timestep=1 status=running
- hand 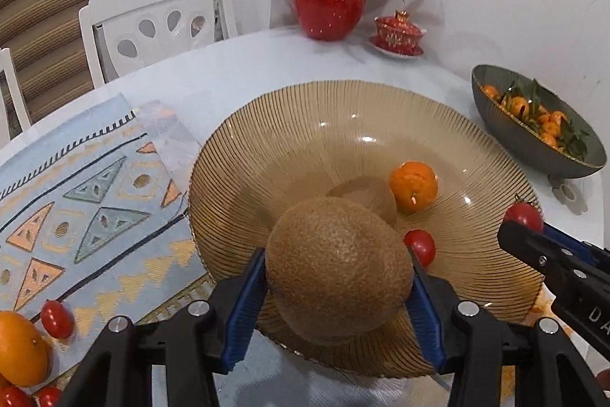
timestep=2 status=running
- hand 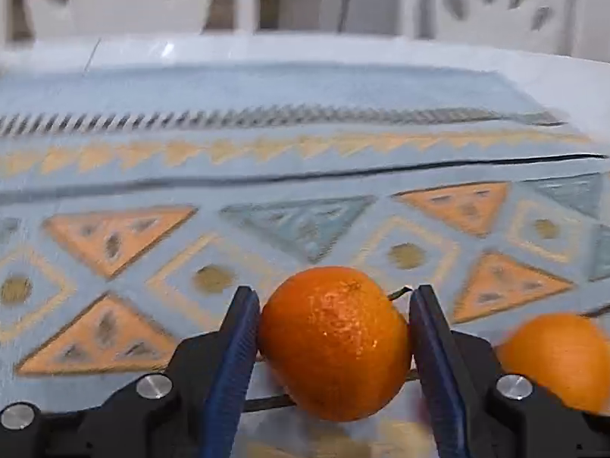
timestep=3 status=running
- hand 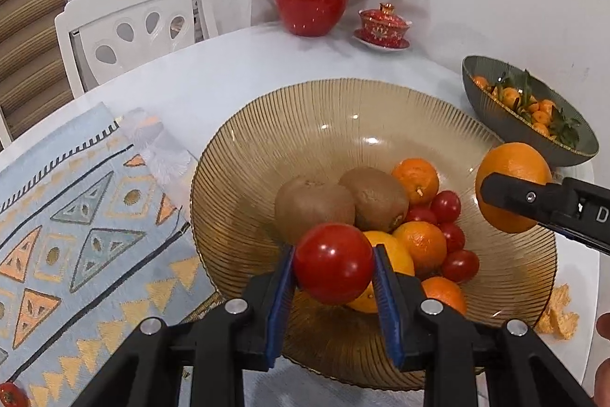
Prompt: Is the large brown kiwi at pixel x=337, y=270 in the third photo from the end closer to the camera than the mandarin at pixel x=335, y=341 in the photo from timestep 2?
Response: Yes.

